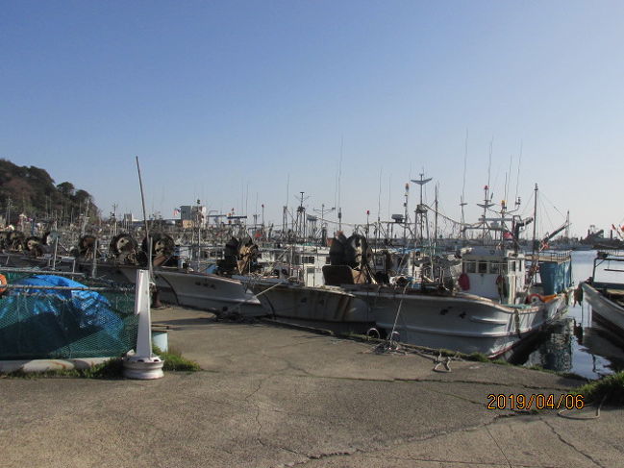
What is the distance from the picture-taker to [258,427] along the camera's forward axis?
558 cm

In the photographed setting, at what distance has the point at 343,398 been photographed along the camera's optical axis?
6.83 m

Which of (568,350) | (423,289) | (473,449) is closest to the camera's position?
(473,449)

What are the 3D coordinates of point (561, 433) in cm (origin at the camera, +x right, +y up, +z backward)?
(267, -214, -563)

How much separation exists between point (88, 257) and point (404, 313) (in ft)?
71.8

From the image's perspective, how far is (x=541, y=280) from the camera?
26.9m

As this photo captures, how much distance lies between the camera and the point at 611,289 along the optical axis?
94.2ft

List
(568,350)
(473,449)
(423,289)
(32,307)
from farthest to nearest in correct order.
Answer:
(568,350), (423,289), (32,307), (473,449)

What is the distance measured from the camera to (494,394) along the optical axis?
7.23 meters

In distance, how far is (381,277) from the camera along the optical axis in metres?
20.3

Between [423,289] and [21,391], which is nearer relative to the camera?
[21,391]

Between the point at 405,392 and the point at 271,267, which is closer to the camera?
the point at 405,392

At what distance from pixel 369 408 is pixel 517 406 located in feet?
6.29

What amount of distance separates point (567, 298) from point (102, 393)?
29857mm

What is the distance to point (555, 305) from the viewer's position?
24.8 m

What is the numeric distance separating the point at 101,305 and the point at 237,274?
14.6 metres

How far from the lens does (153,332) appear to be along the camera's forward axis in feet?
29.4

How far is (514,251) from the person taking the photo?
70.5 feet

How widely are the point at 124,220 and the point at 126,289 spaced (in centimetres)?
4183

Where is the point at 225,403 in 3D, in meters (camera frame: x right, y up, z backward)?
(-1.04, -2.04, -6.36)

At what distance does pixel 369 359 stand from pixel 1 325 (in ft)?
19.4

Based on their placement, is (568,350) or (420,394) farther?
(568,350)

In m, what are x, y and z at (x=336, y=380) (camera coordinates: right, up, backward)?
(0.36, -2.19, -7.88)
